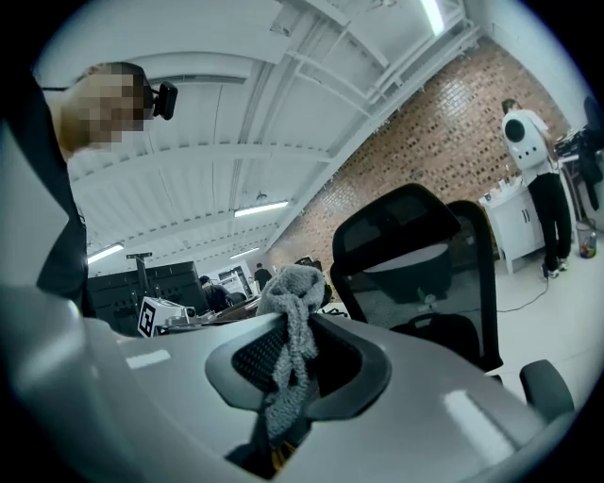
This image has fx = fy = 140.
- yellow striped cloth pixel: yellow striped cloth not visible
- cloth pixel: <296, 326>
